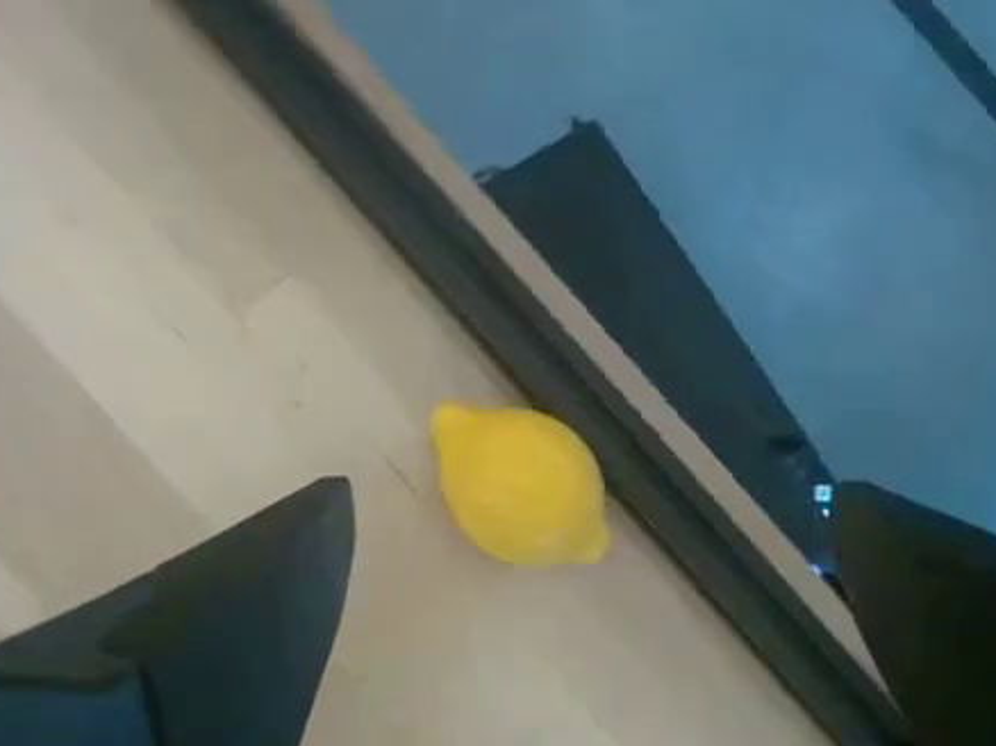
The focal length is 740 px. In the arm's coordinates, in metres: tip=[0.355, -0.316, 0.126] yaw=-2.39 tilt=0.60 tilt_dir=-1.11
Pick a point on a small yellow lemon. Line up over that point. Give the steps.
Small yellow lemon: pixel (519, 483)
Where the gripper would land: (478, 548)
Error right in the image ≈ 0.008 m
Error up in the image ≈ 0.017 m
Image right, in the arm's axes = (cos(yaw), sin(yaw)) = (cos(-2.39), sin(-2.39)) = (-0.731, -0.683)
Image up, in the arm's axes = (-sin(yaw), cos(yaw)) = (0.683, -0.731)
Move = error right * image right + error up * image up = 0.008 * (-0.731, -0.683) + 0.017 * (0.683, -0.731) = (0.006, -0.018) m
Target = tip + move = (0.355, -0.316) + (0.006, -0.018) = (0.361, -0.334) m
Length of the move = sqrt(0.006^2 + (-0.018)^2) = 0.019 m
Lined up before the move (within 0.02 m)? 0.019 < 0.02, so yes
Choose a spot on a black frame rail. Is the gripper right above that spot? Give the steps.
Black frame rail: pixel (537, 374)
Where the gripper would land: (478, 548)
Error right in the image ≈ 0.016 m
Error up in the image ≈ 0.051 m
Image right, in the arm's axes = (cos(yaw), sin(yaw)) = (cos(-2.39), sin(-2.39)) = (-0.731, -0.683)
Image up, in the arm's axes = (-sin(yaw), cos(yaw)) = (0.683, -0.731)
Move = error right * image right + error up * image up = 0.016 * (-0.731, -0.683) + 0.051 * (0.683, -0.731) = (0.023, -0.048) m
Target = tip + move = (0.355, -0.316) + (0.023, -0.048) = (0.378, -0.364) m
Length of the move = sqrt(0.023^2 + (-0.048)^2) = 0.053 m
Lined up (within 0.02 m)? 0.053 >= 0.02, so no
